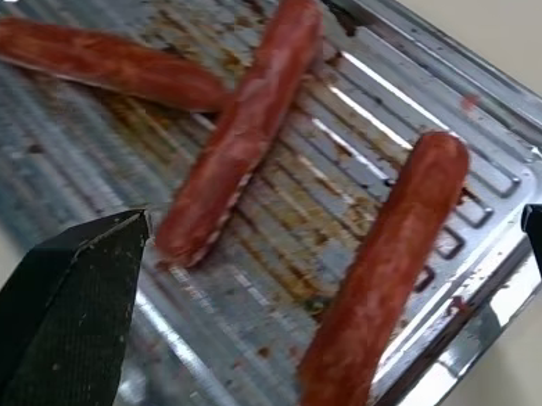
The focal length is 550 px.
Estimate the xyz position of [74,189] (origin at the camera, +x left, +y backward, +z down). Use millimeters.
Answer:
(66, -191, -5)

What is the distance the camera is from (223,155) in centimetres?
16.3

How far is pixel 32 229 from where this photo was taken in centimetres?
18.6

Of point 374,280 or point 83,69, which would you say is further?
point 83,69

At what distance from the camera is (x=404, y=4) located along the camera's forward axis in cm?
20.3

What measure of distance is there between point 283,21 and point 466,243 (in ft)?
0.301

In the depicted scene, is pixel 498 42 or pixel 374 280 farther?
pixel 498 42

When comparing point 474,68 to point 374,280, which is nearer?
point 374,280

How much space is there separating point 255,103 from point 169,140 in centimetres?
3.9

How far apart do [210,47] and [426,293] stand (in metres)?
0.120

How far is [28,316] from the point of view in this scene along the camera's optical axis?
0.213ft

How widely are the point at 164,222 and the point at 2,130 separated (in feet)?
0.285

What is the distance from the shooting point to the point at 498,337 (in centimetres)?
15.4

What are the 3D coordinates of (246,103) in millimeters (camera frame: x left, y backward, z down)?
(7, -168, -31)

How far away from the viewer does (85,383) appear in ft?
0.247

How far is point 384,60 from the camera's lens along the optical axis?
192 millimetres

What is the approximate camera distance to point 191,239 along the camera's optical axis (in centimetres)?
15.9

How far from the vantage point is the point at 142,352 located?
165mm

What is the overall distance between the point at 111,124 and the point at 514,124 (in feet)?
0.455

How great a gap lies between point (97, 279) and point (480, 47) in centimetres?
16.3

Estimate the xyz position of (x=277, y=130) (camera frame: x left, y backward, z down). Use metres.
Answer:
(-0.003, -0.186, -0.025)
